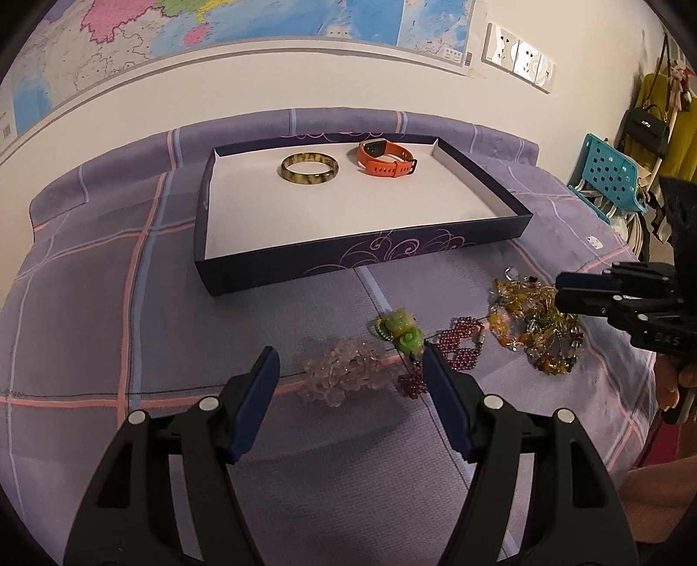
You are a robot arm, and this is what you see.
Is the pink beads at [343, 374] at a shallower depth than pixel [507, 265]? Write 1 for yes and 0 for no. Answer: 1
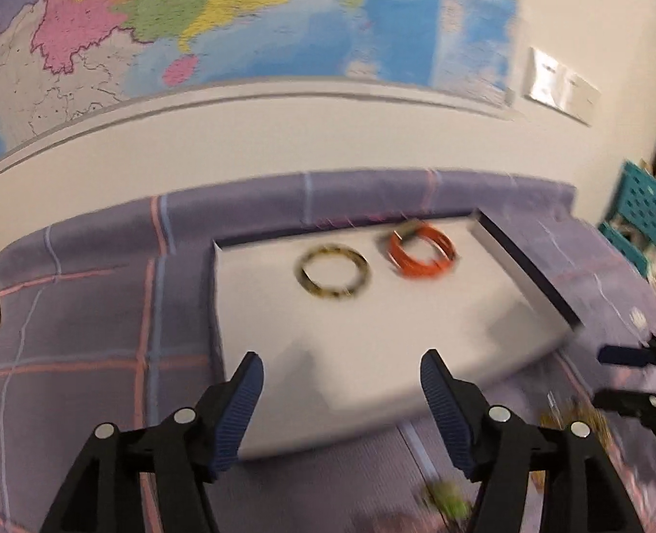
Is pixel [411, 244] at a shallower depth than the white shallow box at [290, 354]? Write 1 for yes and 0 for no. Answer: 0
